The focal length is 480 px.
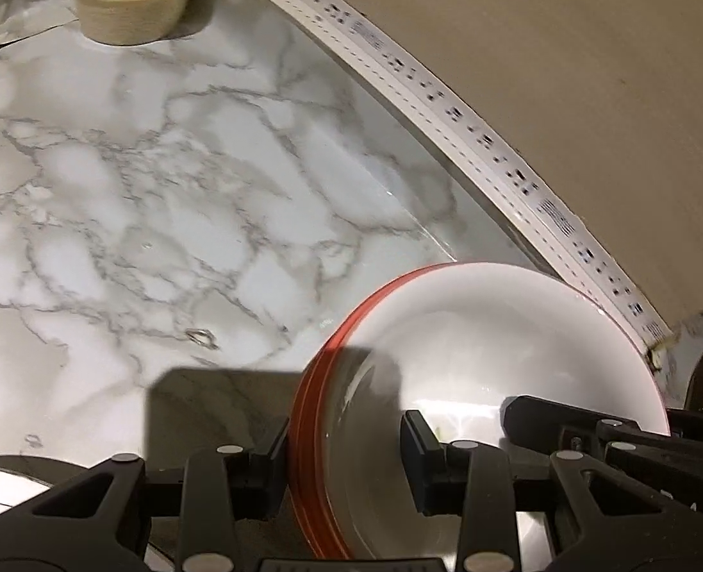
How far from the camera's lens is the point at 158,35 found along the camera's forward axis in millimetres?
295

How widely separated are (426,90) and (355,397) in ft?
0.655

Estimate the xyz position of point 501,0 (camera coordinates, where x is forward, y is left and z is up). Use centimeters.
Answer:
(20.3, -7.5, 14.5)

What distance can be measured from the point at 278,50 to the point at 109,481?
0.296m

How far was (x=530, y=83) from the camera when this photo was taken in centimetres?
21.9

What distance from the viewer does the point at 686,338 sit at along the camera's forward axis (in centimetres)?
37.0

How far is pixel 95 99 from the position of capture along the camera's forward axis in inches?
10.02

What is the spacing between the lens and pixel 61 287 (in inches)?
7.75

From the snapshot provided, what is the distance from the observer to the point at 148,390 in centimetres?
19.2

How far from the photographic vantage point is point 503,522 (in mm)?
67

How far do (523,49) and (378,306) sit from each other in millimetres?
168

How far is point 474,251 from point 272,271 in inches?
4.82

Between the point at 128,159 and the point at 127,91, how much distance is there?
61mm

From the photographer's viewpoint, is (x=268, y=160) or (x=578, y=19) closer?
(x=578, y=19)

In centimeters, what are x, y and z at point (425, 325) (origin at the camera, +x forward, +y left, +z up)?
(14.8, -2.3, -1.2)

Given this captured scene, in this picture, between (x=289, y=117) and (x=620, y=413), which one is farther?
(x=289, y=117)

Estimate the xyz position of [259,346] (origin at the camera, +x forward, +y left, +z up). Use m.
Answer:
(0.221, 0.043, -0.028)

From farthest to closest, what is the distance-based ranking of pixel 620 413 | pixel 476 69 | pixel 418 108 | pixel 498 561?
pixel 418 108 > pixel 476 69 > pixel 620 413 > pixel 498 561

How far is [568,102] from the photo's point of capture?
211 millimetres

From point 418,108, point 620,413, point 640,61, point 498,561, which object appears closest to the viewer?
point 498,561

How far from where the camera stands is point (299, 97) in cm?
30.8

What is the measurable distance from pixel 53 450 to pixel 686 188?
0.310 meters

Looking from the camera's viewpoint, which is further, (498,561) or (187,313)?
(187,313)
